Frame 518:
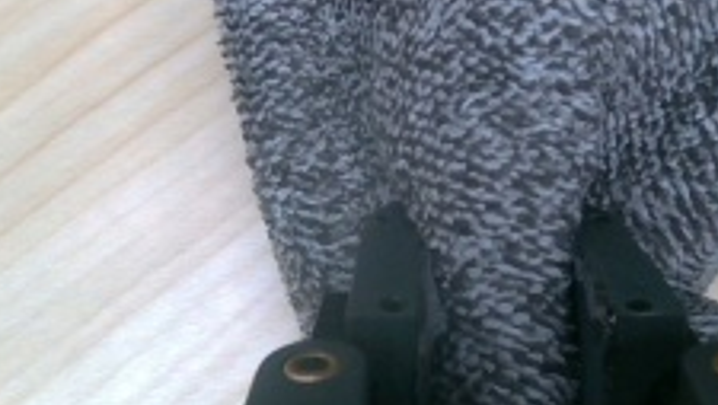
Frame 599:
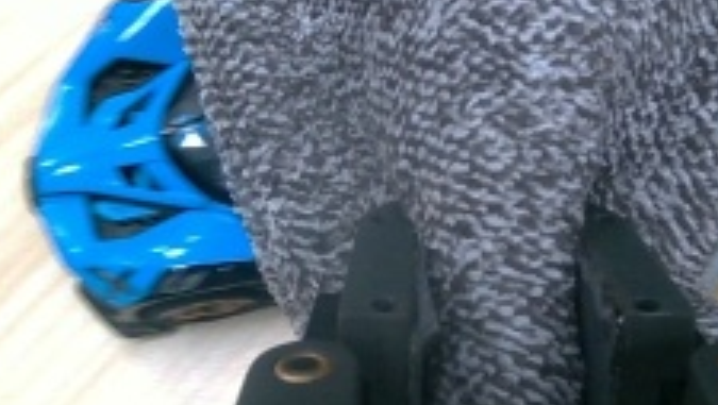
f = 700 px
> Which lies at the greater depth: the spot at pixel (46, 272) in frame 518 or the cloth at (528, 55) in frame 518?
Measured from the camera, the farther of the spot at pixel (46, 272) in frame 518 and the cloth at (528, 55) in frame 518 is the spot at pixel (46, 272) in frame 518.
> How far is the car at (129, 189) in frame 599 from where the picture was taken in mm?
From the look of it, the car at (129, 189) in frame 599 is 136 millimetres from the camera.
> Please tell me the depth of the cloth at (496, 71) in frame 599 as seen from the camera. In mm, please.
The distance from the camera to the cloth at (496, 71) in frame 599 is 82 millimetres.
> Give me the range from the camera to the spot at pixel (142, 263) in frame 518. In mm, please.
The spot at pixel (142, 263) in frame 518 has a depth from the camera of 138 millimetres.
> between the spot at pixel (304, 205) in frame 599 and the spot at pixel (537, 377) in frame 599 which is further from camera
Of the spot at pixel (304, 205) in frame 599 and the spot at pixel (537, 377) in frame 599, the one sitting further away is the spot at pixel (304, 205) in frame 599.
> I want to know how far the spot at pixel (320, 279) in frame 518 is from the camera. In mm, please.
The z-distance from the camera to the spot at pixel (320, 279) in frame 518 is 95 millimetres.
